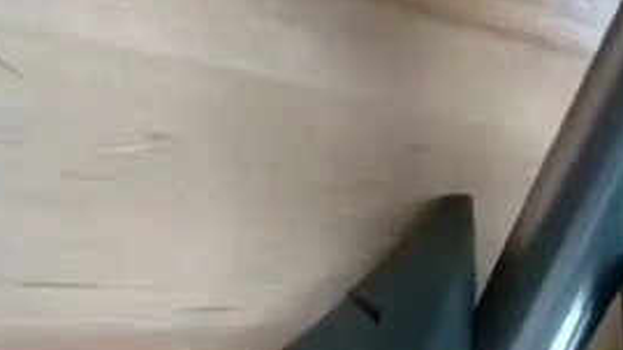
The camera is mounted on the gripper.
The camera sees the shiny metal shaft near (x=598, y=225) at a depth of 7.9 cm.
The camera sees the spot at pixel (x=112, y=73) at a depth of 9.6 cm.
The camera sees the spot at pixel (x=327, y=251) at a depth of 11.8 cm.
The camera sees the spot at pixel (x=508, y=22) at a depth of 10.6 cm.
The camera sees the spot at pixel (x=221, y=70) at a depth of 9.9 cm.
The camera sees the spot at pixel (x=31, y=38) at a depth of 9.2 cm.
